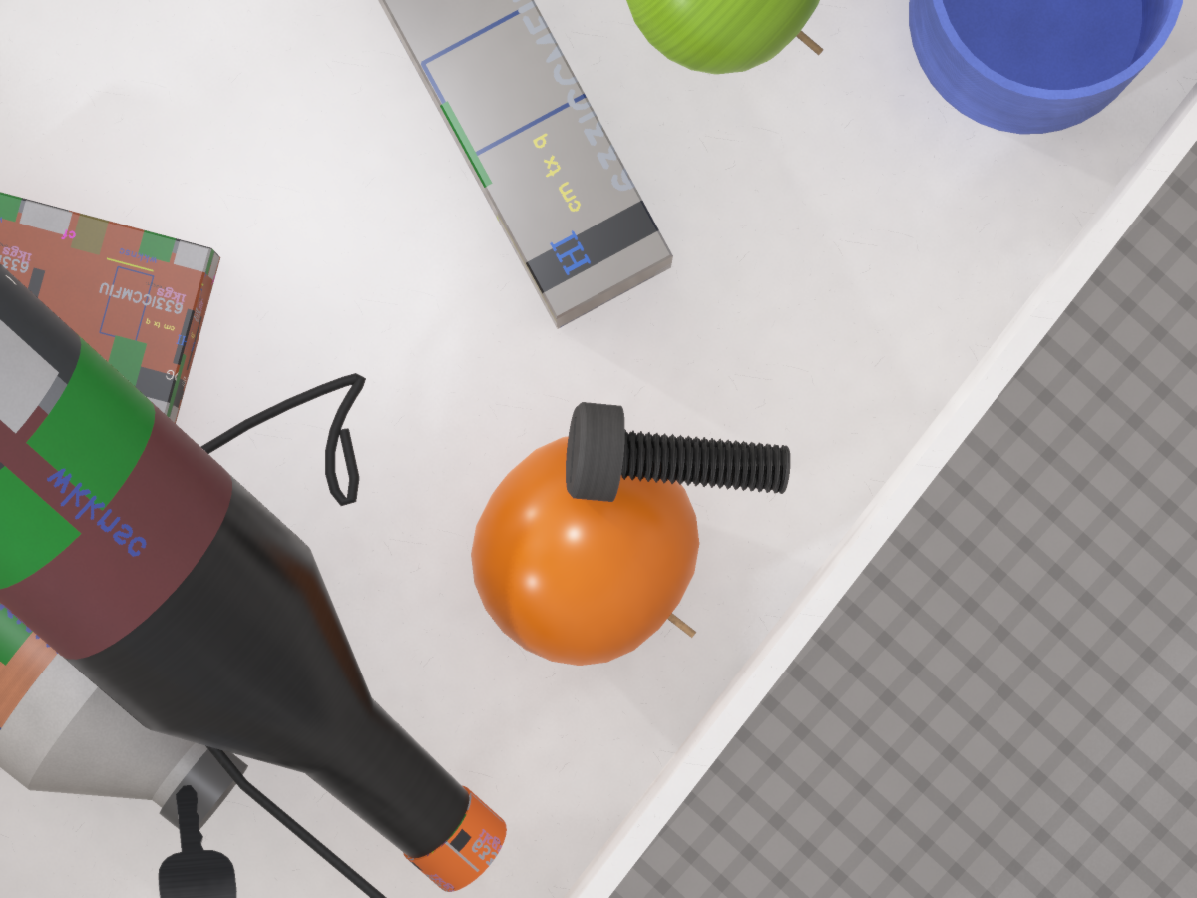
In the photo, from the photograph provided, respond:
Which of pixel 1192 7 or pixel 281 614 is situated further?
pixel 1192 7

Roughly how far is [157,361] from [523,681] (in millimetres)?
162

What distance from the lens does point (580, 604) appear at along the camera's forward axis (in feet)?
3.908

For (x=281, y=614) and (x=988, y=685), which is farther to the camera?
(x=988, y=685)

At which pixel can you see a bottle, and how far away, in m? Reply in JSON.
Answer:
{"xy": [196, 596], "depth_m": 1.129}

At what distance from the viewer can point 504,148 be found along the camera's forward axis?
1231mm

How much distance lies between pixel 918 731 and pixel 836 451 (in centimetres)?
9.8

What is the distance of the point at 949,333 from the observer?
126.7 centimetres

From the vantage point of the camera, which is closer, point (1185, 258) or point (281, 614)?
point (281, 614)

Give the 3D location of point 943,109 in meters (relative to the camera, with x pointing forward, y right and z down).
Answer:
(1.271, 0.116, -0.115)

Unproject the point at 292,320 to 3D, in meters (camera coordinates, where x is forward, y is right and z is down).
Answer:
(1.267, -0.103, -0.043)

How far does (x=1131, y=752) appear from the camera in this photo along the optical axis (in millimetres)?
1262

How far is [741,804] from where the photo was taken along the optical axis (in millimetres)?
1261

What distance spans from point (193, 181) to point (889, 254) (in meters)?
0.236

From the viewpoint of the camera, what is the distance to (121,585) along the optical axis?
1.121 meters

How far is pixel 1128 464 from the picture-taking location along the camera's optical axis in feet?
4.158

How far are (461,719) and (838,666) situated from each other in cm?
12.8

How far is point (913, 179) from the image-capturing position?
127.0 cm
